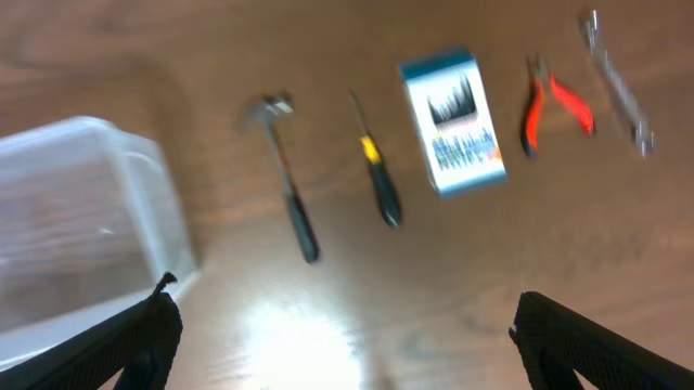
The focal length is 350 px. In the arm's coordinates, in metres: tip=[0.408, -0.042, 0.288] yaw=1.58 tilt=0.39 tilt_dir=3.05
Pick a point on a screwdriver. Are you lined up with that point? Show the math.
Screwdriver: at (386, 195)
Going straight down, the gripper lands at: (333, 213)
Offset right in the image ≈ 0.056 m
Offset up in the image ≈ 0.021 m
Image right, in the arm's axes = (cos(yaw), sin(yaw)) = (cos(1.58), sin(1.58)) = (-0.009, 1.000)
Image up, in the arm's axes = (-sin(yaw), cos(yaw)) = (-1.000, -0.009)
Move = offset right × image right + offset up × image up = 0.056 × (-0.009, 1.000) + 0.021 × (-1.000, -0.009) = (-0.022, 0.056) m
Target = tip + move = (0.408, -0.042) + (-0.022, 0.056) = (0.386, 0.014) m
Length of the move = √((-0.022)² + 0.056²) = 0.060 m
Lined up (within 0.02 m)? 0.060 ≥ 0.02, so no
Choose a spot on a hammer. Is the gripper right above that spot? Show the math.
Hammer: at (266, 109)
Going straight down, the gripper lands at: (333, 213)
Offset right in the image ≈ -0.075 m
Offset up in the image ≈ 0.113 m
Image right, in the arm's axes = (cos(yaw), sin(yaw)) = (cos(1.58), sin(1.58)) = (-0.009, 1.000)
Image up, in the arm's axes = (-sin(yaw), cos(yaw)) = (-1.000, -0.009)
Move = offset right × image right + offset up × image up = -0.075 × (-0.009, 1.000) + 0.113 × (-1.000, -0.009) = (-0.112, -0.076) m
Target = tip + move = (0.408, -0.042) + (-0.112, -0.076) = (0.296, -0.118) m
Length of the move = √((-0.112)² + (-0.076)²) = 0.135 m
Lined up (within 0.02 m)? 0.135 ≥ 0.02, so no
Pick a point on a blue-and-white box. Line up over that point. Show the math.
Blue-and-white box: at (445, 87)
Going straight down, the gripper lands at: (333, 213)
Offset right in the image ≈ 0.114 m
Offset up in the image ≈ 0.136 m
Image right, in the arm's axes = (cos(yaw), sin(yaw)) = (cos(1.58), sin(1.58)) = (-0.009, 1.000)
Image up, in the arm's axes = (-sin(yaw), cos(yaw)) = (-1.000, -0.009)
Move = offset right × image right + offset up × image up = 0.114 × (-0.009, 1.000) + 0.136 × (-1.000, -0.009) = (-0.137, 0.113) m
Target = tip + move = (0.408, -0.042) + (-0.137, 0.113) = (0.271, 0.071) m
Length of the move = √((-0.137)² + 0.113²) = 0.178 m
Lined up already (within 0.02 m)? 0.178 ≥ 0.02, so no
